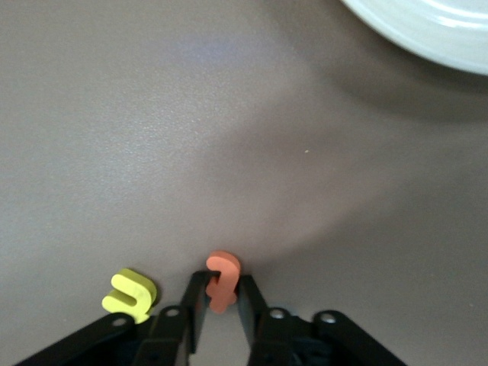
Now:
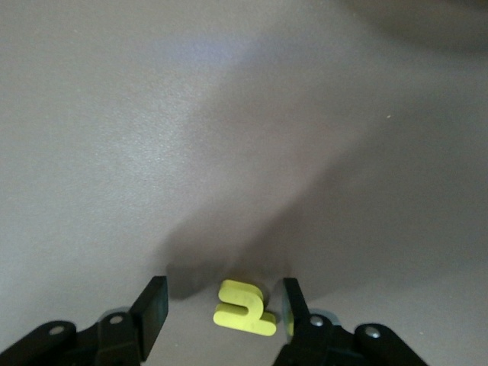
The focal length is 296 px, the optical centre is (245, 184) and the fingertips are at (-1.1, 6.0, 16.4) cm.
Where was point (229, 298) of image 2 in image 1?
[121, 286]
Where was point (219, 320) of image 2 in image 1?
[109, 305]
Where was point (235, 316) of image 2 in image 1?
[124, 305]
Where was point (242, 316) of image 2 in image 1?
[131, 305]
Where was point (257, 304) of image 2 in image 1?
[145, 297]
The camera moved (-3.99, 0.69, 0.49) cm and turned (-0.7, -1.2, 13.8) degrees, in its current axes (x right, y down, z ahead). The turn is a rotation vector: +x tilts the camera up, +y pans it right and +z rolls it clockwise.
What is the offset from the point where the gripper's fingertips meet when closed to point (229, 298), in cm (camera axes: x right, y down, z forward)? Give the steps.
In image 1: (121, 286)
Lens distortion: small
Corrected for the turn = (121, 286) rotated by (0.7, 1.2, -13.8) degrees = (156, 307)
Disparity in x = 156 - 229 = -73 px
Pixels from centre = 156 - 245 = -89 px
Depth = (focal length × move right - pixels from centre × move ahead) / disparity = (296 × (-3.99) - (-89) × 0.49) / (-73) = (-1181.04 - (-43.61)) / (-73) = -1137.43 / (-73) = 15.6 cm
Right of the camera = (x - centre x) × depth / focal length = (229 - 245) × 15.6 / 296 = -0.8 cm
Down from the camera = (y - centre y) × depth / focal length = (298 - 184) × 15.6 / 296 = 6.0 cm
From the fingertips = (right, down, depth) - fingertips = (-0.8, 6.0, 15.6) - (-1.1, 6.0, 16.4) = (0.3, 0.0, -0.8) cm
Between the fingers? yes
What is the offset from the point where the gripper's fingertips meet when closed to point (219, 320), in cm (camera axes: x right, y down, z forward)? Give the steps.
In image 1: (109, 305)
Lens distortion: small
Corrected for the turn = (109, 305) rotated by (0.7, 1.2, -13.8) degrees = (149, 328)
Disparity in x = 149 - 219 = -70 px
Pixels from centre = 149 - 245 = -96 px
Depth = (focal length × move right - pixels from centre × move ahead) / disparity = (296 × (-3.99) - (-96) × 0.49) / (-70) = (-1181.04 - (-47.04)) / (-70) = -1134 / (-70) = 16.2 cm
Right of the camera = (x - centre x) × depth / focal length = (219 - 245) × 16.2 / 296 = -1.4 cm
Down from the camera = (y - centre y) × depth / focal length = (320 - 184) × 16.2 / 296 = 7.4 cm
From the fingertips = (right, down, depth) - fingertips = (-1.4, 7.4, 16.2) - (-1.1, 6.0, 16.4) = (-0.3, 1.4, -0.2) cm
Between the fingers? maybe
